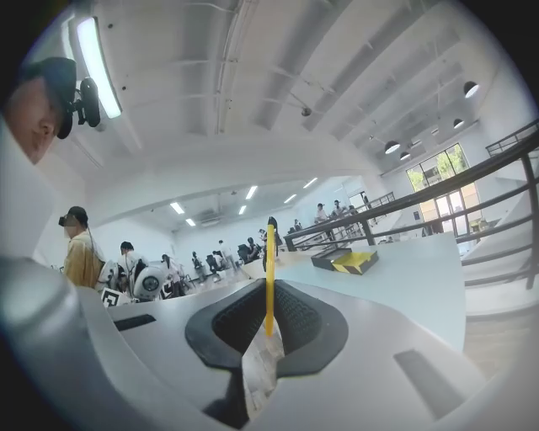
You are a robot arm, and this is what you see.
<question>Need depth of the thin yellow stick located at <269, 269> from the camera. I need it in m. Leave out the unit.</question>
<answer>0.11</answer>
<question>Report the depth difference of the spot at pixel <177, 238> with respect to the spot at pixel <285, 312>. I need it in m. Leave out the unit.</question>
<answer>4.87</answer>
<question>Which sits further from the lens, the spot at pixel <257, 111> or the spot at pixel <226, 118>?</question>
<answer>spot at pixel <257, 111></answer>
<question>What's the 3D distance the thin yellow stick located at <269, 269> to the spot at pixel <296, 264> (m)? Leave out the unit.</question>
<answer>1.19</answer>
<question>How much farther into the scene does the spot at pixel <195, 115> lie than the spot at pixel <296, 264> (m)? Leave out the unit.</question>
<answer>0.57</answer>
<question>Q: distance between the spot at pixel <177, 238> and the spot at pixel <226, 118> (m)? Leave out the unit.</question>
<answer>5.33</answer>
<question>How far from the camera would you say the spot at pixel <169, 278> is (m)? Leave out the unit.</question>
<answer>2.61</answer>
